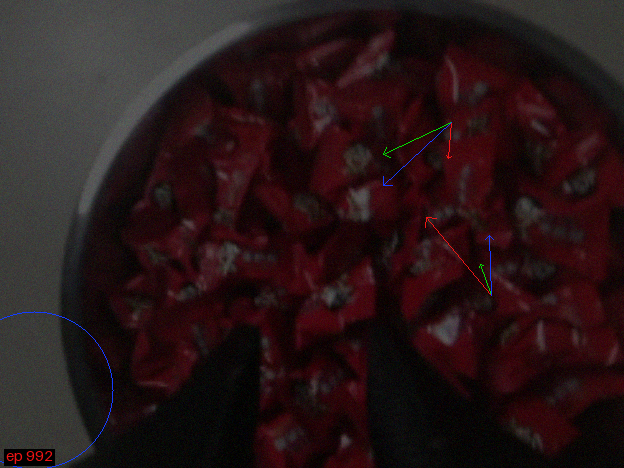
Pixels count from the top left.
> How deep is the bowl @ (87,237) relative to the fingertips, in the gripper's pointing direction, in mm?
Roughly 95 millimeters.
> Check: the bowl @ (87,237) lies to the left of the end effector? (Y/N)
Y
